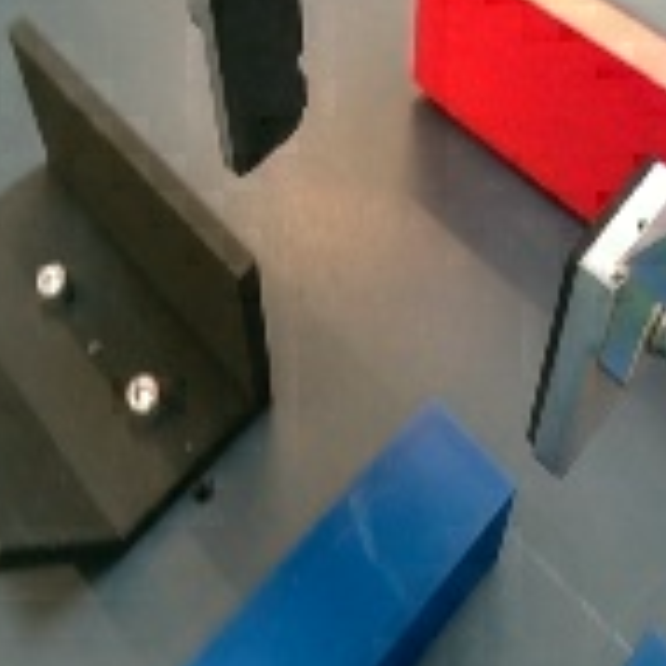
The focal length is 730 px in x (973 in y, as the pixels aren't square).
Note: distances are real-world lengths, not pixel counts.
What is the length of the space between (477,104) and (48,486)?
7.23 inches

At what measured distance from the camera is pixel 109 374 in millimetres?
232

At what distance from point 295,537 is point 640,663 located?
0.10 metres

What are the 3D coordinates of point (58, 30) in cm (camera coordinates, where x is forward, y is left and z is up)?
(33.3, 12.1, 10.0)

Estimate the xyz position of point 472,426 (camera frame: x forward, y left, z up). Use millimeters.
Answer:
(227, -44, -22)

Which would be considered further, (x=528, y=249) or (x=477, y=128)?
(x=477, y=128)

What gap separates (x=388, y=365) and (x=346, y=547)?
73 millimetres

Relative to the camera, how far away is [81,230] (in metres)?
0.26

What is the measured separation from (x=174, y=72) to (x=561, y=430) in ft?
0.77

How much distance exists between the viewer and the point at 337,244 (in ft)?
0.87

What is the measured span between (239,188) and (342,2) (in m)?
0.10

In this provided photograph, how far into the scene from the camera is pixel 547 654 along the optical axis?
7.49 inches

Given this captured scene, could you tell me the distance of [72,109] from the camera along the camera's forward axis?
233 millimetres

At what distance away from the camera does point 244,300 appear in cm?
19.9

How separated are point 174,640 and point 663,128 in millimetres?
186

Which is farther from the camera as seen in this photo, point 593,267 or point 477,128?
point 477,128

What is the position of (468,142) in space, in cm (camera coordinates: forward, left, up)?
(29.2, -5.4, 5.6)

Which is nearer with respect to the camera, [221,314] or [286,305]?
[221,314]

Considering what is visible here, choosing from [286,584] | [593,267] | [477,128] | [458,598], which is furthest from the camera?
[477,128]

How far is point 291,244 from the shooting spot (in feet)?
0.87

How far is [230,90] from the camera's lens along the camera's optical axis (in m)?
0.18

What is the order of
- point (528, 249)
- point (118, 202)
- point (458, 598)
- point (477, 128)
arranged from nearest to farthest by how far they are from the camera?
point (458, 598) < point (118, 202) < point (528, 249) < point (477, 128)

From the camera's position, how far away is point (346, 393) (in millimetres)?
234
